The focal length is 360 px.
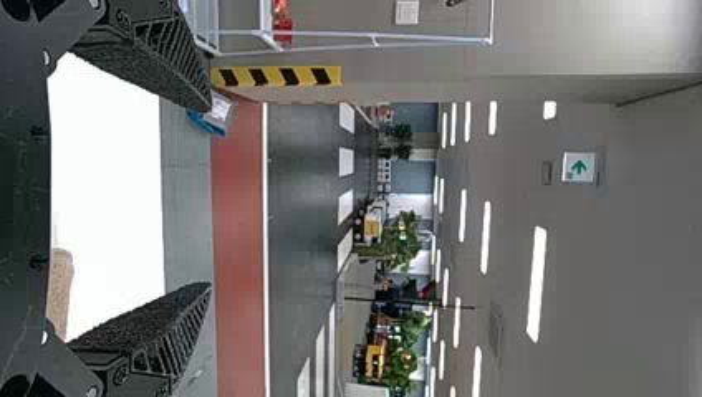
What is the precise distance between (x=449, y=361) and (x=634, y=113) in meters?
8.62

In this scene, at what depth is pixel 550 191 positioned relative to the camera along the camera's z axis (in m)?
3.69

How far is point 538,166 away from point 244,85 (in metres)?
3.34

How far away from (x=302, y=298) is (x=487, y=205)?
12.071ft

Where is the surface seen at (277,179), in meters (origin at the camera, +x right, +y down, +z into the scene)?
(-0.703, -0.167, 3.419)

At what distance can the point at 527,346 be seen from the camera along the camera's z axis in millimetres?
4185

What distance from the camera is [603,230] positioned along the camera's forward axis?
8.845 feet

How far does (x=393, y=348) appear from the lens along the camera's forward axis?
11.29 metres

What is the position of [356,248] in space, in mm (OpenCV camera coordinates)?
(141, 1305, 9017)

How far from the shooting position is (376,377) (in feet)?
29.35

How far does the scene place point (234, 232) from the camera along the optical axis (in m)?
2.56

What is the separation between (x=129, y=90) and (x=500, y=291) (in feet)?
18.61

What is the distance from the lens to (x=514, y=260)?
15.696 ft

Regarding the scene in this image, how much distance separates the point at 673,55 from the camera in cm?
177.0

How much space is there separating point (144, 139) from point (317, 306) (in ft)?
16.66

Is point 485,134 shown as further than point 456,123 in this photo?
No

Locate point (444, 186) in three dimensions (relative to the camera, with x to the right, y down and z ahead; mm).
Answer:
(3247, -380, 12485)

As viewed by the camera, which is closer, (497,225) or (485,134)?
(497,225)

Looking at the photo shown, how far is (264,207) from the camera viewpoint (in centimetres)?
312.0

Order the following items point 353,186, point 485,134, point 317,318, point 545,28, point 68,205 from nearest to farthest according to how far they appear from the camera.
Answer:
point 68,205
point 545,28
point 317,318
point 485,134
point 353,186

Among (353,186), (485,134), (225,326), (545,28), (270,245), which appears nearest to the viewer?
(545,28)

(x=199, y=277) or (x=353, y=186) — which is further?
(x=353, y=186)

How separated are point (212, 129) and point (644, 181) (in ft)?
8.82
